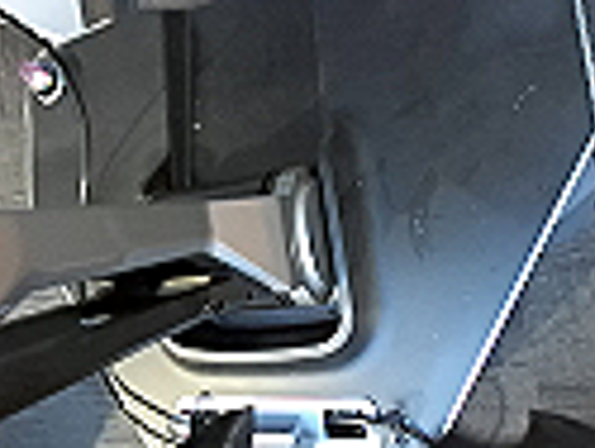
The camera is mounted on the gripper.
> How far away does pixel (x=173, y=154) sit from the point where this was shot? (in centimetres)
48.6 cm from the camera.
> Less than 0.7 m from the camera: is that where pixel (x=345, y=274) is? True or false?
true
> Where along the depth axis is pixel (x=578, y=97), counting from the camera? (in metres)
Pixel (x=578, y=97) sits about 0.332 m away.
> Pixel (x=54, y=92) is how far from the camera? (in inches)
Roughly 21.5 in.
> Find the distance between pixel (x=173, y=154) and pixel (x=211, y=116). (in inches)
It's about 2.5 in.
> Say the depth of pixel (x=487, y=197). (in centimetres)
Around 35.4 cm.
